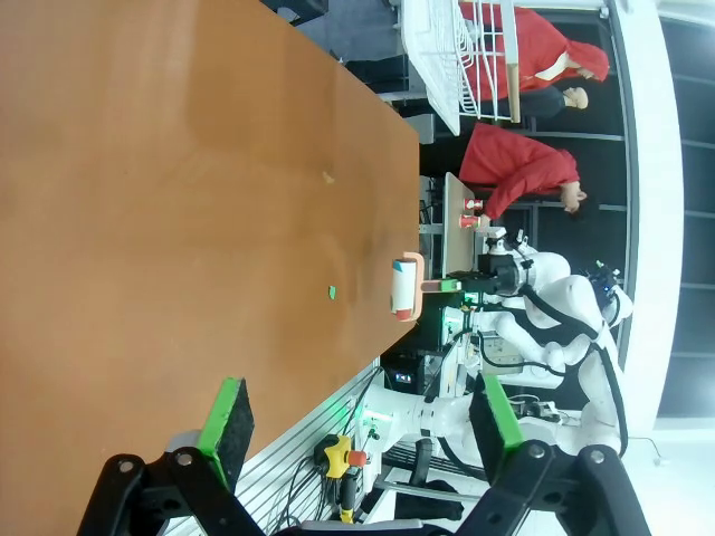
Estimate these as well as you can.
Question: Quick one: point (286, 323) nearer the lens than point (657, 42)?
Answer: Yes

Question: Quick one: depth of point (86, 207) in meters?
Answer: 0.264 metres

Question: distance camera point (603, 60)
Use meters.
Answer: 1.683 metres

Question: Need the closer of point (250, 203) and point (346, 343) to the camera.
Answer: Point (250, 203)

Question: Please give distance of point (286, 323) from point (196, 363). Use meters.
Answer: 0.181 metres

Question: What is the distance between the camera and point (196, 363) in meters?
Answer: 0.394 metres

Question: How distant is point (657, 42) from point (86, 207) in meters?
Answer: 4.395 metres

